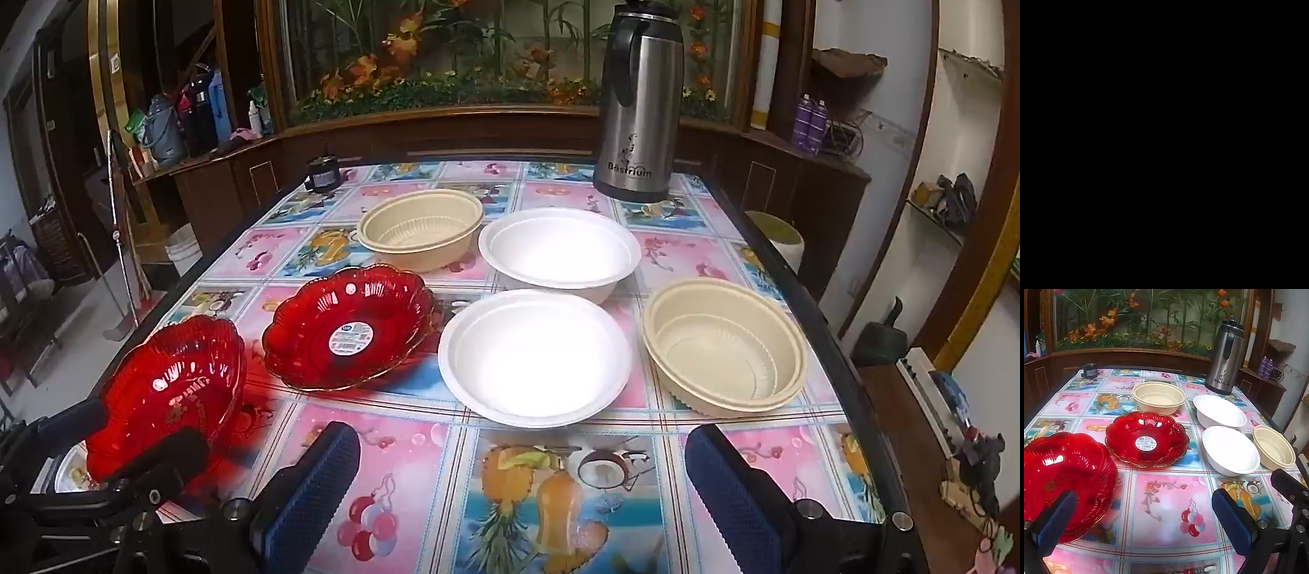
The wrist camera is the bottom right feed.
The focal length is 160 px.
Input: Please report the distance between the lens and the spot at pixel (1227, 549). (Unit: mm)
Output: 175 millimetres
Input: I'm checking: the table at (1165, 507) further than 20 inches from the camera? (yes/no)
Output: no
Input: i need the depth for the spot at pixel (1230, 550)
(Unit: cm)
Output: 17 centimetres
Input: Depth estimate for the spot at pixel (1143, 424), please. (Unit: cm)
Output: 35 centimetres
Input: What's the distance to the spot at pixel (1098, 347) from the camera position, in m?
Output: 1.16 metres
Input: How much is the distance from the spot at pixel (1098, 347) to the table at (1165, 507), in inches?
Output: 54 inches
